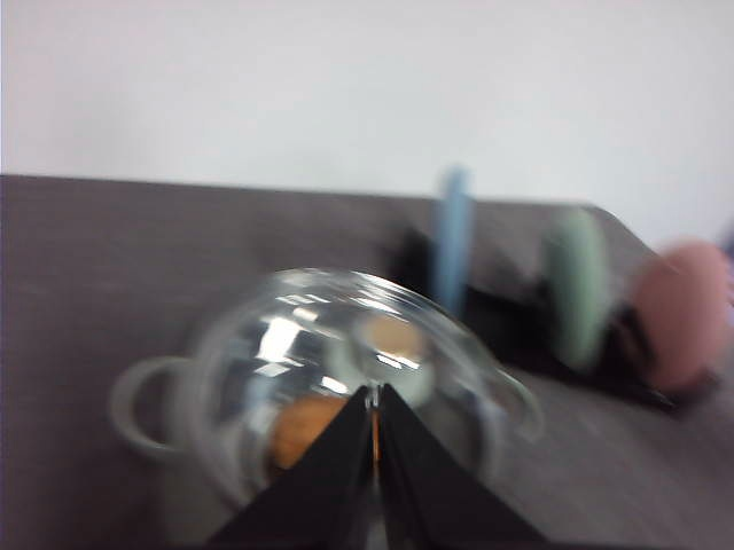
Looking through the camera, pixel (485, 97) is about 85.4 centimetres away.
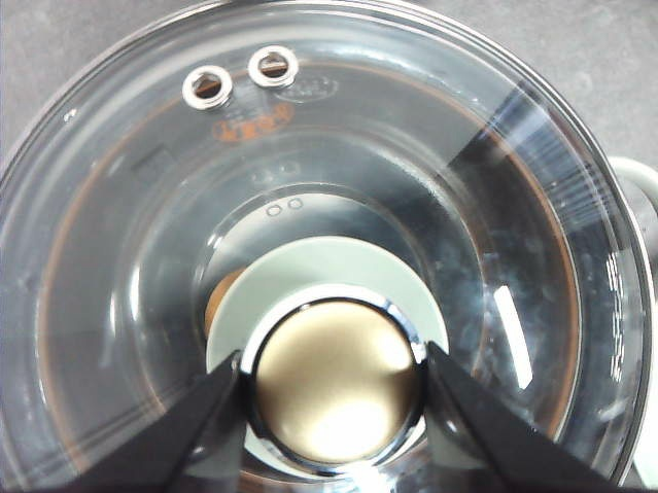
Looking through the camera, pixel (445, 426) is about 9.9 centimetres away.
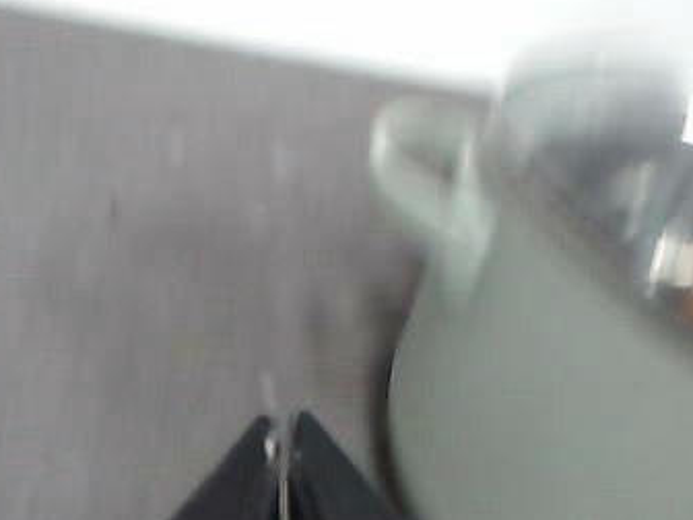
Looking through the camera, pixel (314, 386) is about 40.2 centimetres away.
